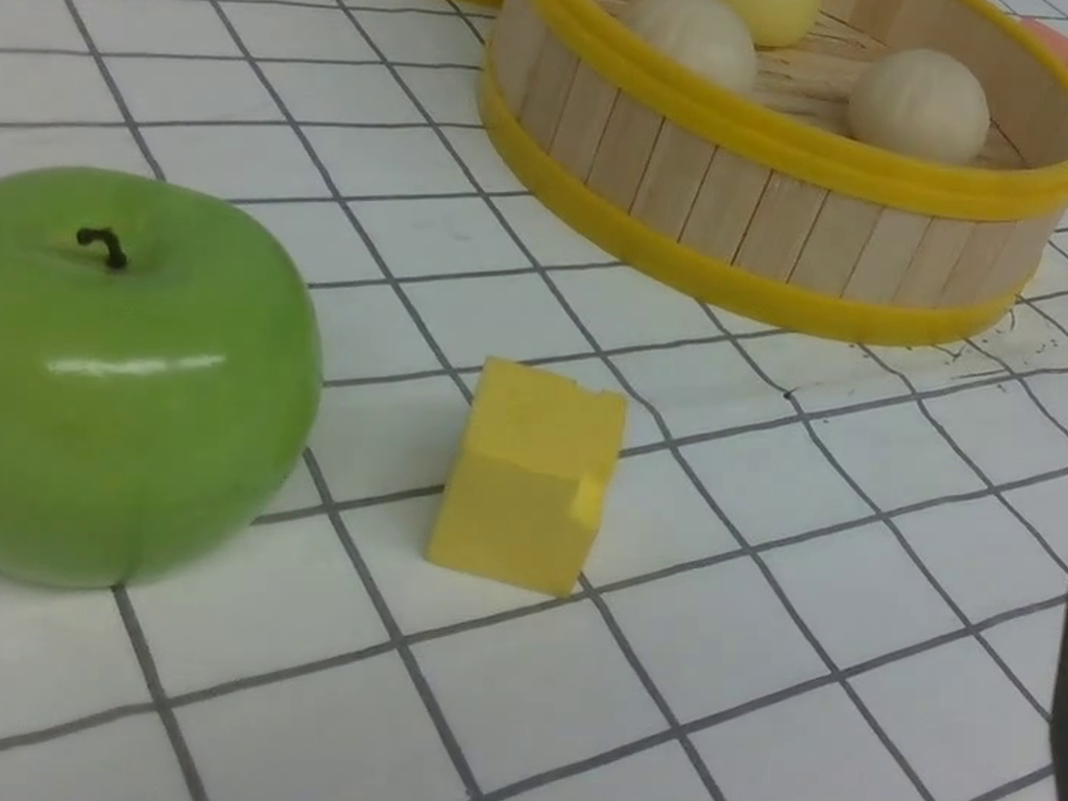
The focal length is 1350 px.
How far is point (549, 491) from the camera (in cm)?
29.3
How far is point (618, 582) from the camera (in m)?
0.320
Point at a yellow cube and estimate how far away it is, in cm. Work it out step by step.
Position in the image: (522, 507)
Endpoints: (499, 580), (562, 377)
Size in pixels = √((562 - 499)² + (580 - 377)²) = 213 px
Actual size ≈ 4.8 cm
Depth = focal length × actual size / size in pixels = 1350 × 4.8 / 213 = 30.4 cm
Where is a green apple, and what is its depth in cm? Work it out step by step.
Position in the image: (95, 327)
Endpoints: (93, 170), (93, 585)
Size in pixels = 585 - 170 = 415 px
Actual size ≈ 7.8 cm
Depth = focal length × actual size / size in pixels = 1350 × 7.8 / 415 = 25.4 cm
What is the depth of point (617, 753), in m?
0.280
